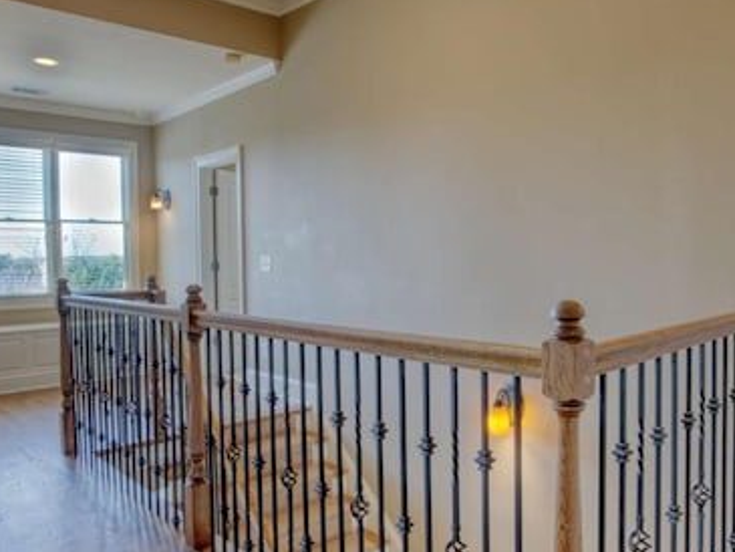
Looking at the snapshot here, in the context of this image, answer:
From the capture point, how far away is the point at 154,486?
3.67 meters

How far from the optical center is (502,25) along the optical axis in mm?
3364

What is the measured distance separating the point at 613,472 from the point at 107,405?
2.92 metres

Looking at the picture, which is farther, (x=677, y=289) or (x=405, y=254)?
(x=405, y=254)

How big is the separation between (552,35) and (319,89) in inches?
85.3

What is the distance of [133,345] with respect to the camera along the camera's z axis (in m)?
3.58

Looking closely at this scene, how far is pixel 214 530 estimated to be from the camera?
2.88m

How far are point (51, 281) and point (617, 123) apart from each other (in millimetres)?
6171

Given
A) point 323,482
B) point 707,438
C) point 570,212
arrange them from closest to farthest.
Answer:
point 323,482, point 707,438, point 570,212

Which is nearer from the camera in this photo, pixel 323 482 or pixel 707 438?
pixel 323 482

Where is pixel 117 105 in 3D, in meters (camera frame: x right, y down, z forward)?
(-2.55, -1.78, 7.04)

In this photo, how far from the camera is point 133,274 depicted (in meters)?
7.51

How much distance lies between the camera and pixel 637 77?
8.92 feet

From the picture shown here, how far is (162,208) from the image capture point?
7441mm

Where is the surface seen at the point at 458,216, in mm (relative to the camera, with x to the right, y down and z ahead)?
(551, -353, 3680)

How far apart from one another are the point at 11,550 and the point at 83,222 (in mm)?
4816

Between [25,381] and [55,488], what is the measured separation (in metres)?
3.35

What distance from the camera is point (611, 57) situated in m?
2.82

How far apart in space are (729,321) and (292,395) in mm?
3905

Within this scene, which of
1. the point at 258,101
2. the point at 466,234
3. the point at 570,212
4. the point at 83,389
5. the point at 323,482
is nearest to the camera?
the point at 323,482

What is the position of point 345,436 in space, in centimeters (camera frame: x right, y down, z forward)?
(-14, 118, 470)

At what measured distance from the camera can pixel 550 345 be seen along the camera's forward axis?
50.9 inches

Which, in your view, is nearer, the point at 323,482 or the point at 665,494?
the point at 323,482
